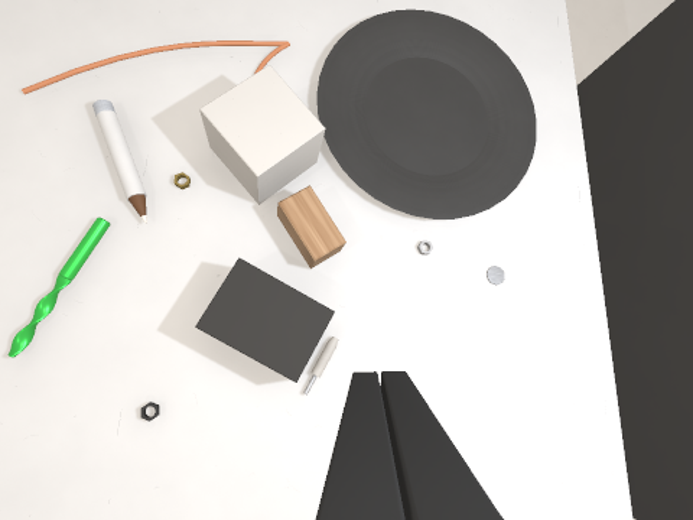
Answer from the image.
distance from the spot at pixel 536,503 to the plug at 322,361 (metres) = 0.237
the spot at pixel 455,169 z distance from camera (metres) = 0.449
the block at 309,227 distance to camera (metres) = 0.372
range the spot at pixel 308,120 to the block at 309,227 (metres) = 0.089
the nut at 156,410 z-depth (metres) = 0.350
distance from the box at 266,319 to the nut at 156,410 (metres) = 0.119
